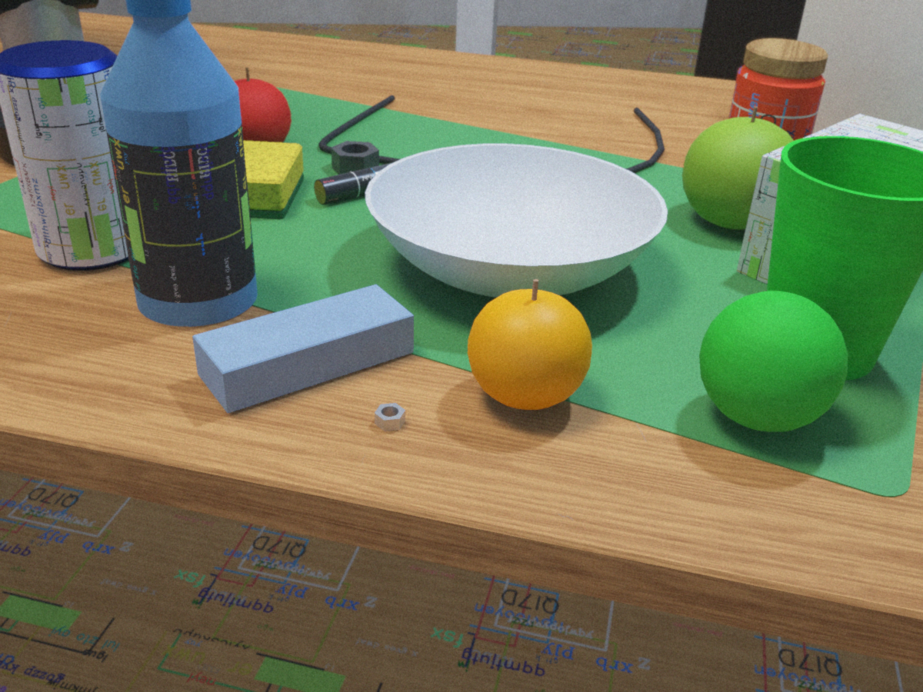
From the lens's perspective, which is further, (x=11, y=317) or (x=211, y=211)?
(x=11, y=317)

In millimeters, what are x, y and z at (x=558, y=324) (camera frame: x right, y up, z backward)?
(45, 10, -420)

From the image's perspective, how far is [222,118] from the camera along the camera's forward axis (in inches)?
18.00

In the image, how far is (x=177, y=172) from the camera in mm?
455

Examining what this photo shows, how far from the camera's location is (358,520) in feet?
1.303

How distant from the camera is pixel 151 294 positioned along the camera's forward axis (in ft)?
1.627

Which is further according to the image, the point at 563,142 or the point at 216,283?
the point at 563,142

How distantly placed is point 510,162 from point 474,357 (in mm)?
239

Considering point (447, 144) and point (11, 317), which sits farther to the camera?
point (447, 144)

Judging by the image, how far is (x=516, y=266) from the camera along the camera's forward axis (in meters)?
0.478

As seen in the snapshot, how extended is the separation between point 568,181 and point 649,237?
0.125 metres

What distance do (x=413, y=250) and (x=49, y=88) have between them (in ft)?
0.698

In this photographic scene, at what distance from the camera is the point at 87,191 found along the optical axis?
52.4cm

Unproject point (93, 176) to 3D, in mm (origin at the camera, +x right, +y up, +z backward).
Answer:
(-211, 97, -522)

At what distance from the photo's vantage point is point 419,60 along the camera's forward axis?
38.45 inches

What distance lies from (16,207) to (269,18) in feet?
10.594

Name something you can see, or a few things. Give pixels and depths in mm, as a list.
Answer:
- bottle (179, 171): 455 mm

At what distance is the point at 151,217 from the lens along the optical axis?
469mm
